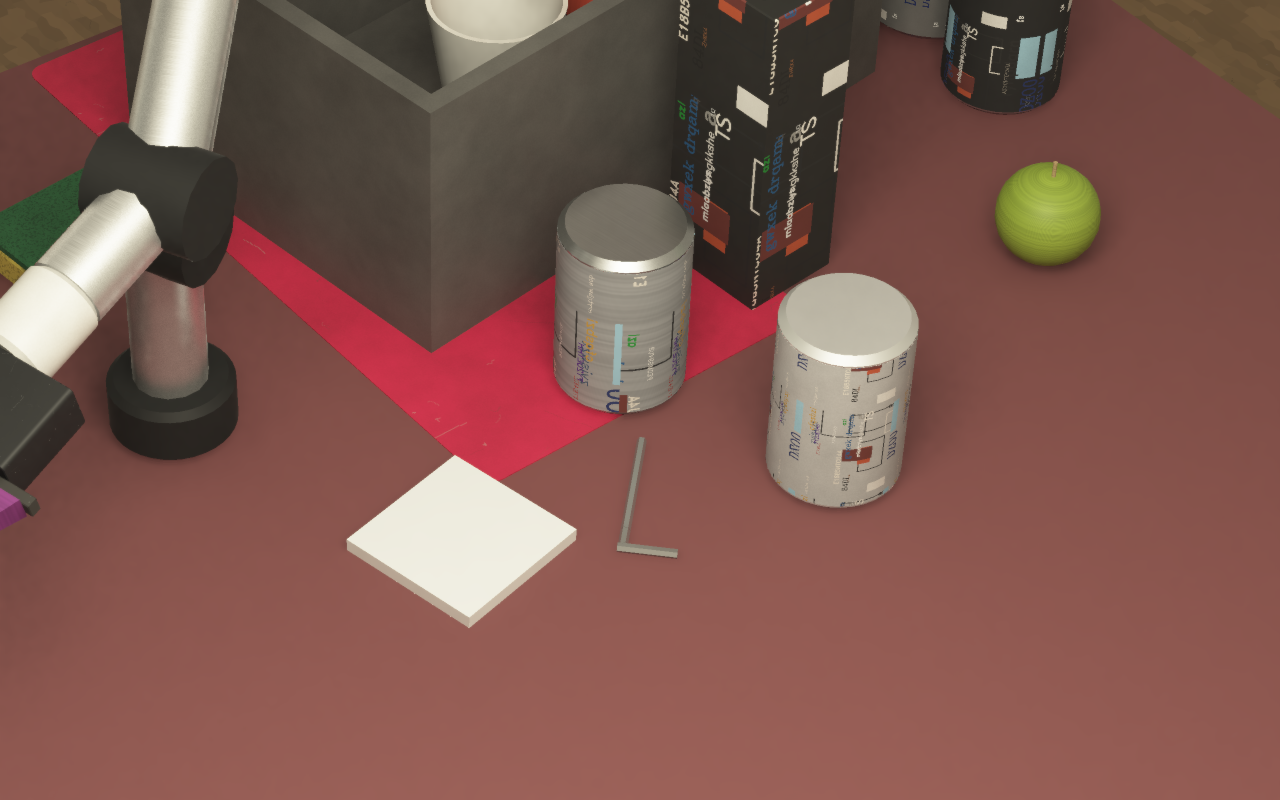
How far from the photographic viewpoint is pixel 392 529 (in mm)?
1801

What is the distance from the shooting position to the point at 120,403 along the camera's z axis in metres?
1.83

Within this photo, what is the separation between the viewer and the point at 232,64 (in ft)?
6.29

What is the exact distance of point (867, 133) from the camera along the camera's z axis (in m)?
2.08

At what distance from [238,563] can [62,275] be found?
0.23 metres

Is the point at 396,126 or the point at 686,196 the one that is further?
the point at 686,196

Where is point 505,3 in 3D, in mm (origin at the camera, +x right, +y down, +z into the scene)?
(-81, -239, 2061)

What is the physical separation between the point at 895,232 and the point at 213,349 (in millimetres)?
417

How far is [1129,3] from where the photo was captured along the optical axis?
11.967ft

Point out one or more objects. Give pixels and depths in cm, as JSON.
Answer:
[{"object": "hex key", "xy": [630, 508], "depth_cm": 182.4}, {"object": "can", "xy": [840, 389], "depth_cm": 177.3}]

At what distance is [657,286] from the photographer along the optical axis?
1.82 meters

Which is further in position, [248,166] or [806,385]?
[248,166]

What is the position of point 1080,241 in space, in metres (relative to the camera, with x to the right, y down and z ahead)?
(0.253, -0.091, 1.964)

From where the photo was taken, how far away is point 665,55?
193.9 centimetres

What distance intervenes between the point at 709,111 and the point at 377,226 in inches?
7.67

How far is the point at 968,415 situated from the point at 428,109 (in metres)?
0.35

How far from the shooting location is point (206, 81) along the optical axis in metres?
1.66
